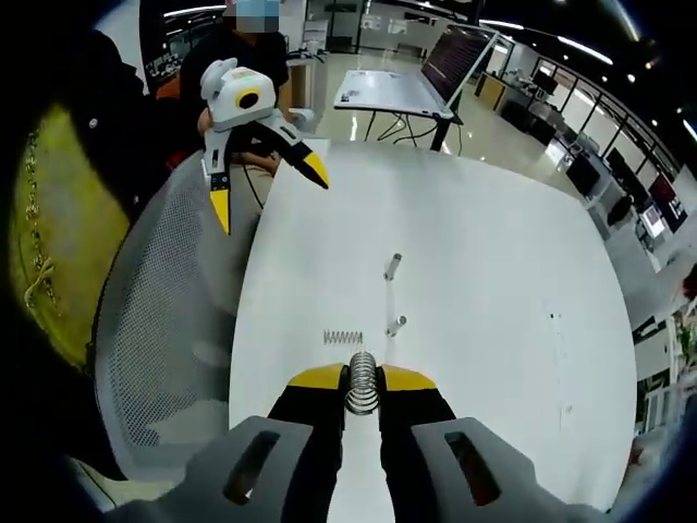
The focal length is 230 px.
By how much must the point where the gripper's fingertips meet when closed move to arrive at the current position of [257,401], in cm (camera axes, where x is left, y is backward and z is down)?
(13.5, -11.8, 11.5)

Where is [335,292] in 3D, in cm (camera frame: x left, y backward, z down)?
(3.2, -33.4, 3.8)

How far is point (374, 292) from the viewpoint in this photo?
13.39 inches

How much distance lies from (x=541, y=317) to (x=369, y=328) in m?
0.35

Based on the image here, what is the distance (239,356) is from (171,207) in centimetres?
22.5

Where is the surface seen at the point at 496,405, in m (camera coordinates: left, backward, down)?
(-0.214, -0.262, 0.216)

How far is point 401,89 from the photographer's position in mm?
462

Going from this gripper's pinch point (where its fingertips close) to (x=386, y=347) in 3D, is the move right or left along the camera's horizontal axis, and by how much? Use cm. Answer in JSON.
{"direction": "right", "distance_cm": 3.5}

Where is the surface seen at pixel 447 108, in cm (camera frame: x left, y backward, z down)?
(-19.1, -38.3, -33.8)

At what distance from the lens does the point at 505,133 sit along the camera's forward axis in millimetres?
2817

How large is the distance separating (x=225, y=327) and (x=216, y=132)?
0.28 m

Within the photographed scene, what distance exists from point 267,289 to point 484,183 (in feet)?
1.89

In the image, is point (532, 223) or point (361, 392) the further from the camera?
point (532, 223)

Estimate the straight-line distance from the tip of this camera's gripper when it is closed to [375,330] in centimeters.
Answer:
18.9

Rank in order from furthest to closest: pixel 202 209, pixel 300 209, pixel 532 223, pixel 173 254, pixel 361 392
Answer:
pixel 532 223 > pixel 300 209 > pixel 202 209 > pixel 173 254 > pixel 361 392

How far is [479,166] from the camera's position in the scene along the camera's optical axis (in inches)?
22.51

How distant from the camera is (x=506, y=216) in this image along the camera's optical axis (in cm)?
47.3

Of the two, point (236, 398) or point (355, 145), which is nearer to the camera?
point (236, 398)

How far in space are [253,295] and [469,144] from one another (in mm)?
2901

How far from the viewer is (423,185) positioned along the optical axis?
48.0 cm

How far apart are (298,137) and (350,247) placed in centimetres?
19.1

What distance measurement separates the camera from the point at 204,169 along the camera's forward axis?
7.70 inches

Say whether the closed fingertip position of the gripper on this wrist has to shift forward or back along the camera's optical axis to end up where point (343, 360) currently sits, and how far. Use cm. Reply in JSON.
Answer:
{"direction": "forward", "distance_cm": 16.1}

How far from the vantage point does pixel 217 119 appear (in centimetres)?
17.6

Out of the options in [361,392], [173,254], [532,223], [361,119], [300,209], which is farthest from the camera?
[361,119]

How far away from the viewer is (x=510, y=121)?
3.13 meters
